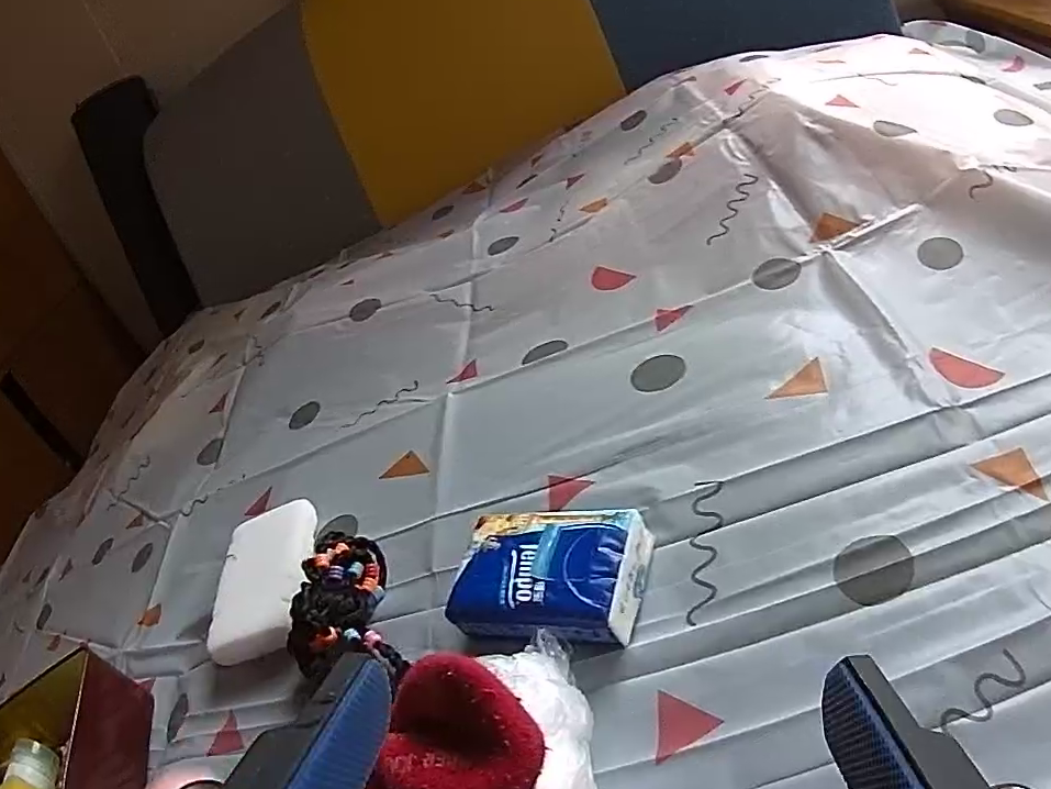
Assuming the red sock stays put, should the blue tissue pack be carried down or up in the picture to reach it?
down

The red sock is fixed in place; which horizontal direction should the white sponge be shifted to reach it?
right

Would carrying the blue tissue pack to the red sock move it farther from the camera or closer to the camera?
closer

